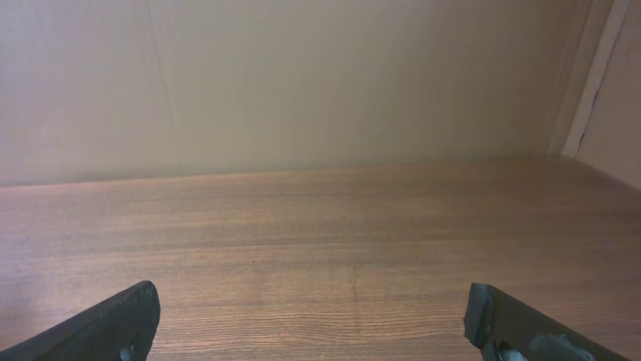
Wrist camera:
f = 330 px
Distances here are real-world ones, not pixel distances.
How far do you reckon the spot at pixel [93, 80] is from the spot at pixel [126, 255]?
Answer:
It's about 33.2 cm.
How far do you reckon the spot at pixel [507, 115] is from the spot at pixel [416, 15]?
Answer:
It's about 26.2 cm.
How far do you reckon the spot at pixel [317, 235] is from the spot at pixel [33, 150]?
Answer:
It's about 57.1 cm.
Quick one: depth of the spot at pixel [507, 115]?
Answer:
Maybe 61.5 cm.
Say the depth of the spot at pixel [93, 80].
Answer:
It's roughly 55.2 cm from the lens.
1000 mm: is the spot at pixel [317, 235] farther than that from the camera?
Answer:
no
